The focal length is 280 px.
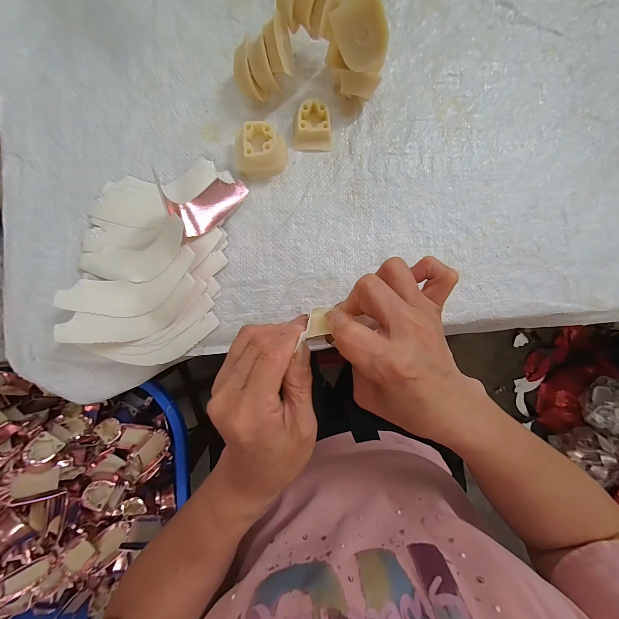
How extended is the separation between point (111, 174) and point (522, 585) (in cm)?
43.9

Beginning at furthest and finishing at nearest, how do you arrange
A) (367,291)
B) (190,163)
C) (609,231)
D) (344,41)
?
(609,231) → (190,163) → (344,41) → (367,291)

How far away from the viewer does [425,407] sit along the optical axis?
0.168 m

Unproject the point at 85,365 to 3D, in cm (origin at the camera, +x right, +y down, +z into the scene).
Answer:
(-21.1, 5.2, 26.7)

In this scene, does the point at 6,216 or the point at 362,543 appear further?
the point at 6,216

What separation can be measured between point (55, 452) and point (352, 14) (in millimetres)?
512

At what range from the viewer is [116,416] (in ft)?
1.258

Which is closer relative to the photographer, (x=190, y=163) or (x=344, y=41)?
(x=344, y=41)

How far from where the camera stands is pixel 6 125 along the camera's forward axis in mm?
258

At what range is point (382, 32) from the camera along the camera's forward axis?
8.78 inches

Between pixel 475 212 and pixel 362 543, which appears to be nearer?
pixel 362 543

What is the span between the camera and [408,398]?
0.165 metres

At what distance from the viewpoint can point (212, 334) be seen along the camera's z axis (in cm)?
26.4

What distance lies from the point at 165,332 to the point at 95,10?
0.313 meters

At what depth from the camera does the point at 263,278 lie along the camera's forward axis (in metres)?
0.270

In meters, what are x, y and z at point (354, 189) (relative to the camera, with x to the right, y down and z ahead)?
(0.045, -0.120, 0.282)

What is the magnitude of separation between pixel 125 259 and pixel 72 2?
0.824 feet

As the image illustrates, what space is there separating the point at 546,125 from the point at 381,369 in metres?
0.345

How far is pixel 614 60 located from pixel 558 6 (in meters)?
0.085

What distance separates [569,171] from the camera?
298 millimetres

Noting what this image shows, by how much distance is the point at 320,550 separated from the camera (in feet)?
0.672

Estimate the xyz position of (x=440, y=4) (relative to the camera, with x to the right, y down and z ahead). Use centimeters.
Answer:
(13.9, -32.2, 29.8)

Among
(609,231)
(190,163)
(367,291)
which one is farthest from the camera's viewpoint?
(609,231)
